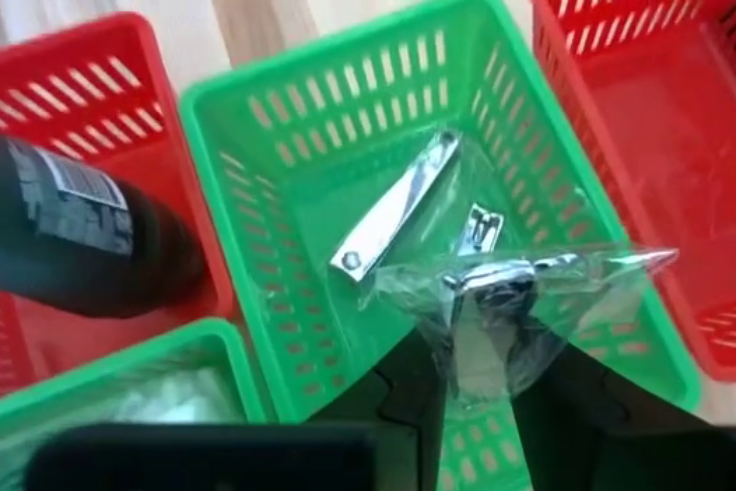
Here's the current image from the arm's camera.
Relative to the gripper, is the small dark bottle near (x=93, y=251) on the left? Yes
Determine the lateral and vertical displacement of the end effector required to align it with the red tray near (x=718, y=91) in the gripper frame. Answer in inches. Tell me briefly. Shift 4.7 inches right and 2.1 inches up.
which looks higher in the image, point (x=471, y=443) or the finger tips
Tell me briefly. In the image, the finger tips appear higher than point (x=471, y=443).
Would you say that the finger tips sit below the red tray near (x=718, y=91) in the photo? Yes.
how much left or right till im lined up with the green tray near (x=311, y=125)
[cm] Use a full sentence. To line the gripper up with the green tray near (x=311, y=125), it needs to move 5.9 centimetres left.
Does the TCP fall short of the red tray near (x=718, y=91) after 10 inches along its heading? No
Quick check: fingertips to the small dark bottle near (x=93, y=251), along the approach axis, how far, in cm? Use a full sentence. In the gripper's forward direction, the gap from the tips to the small dark bottle near (x=93, y=251) measures 1.9 centimetres.
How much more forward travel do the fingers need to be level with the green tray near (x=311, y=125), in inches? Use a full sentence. Measured along the approach axis, the fingertips are short of the green tray near (x=311, y=125) by 3.4 inches.
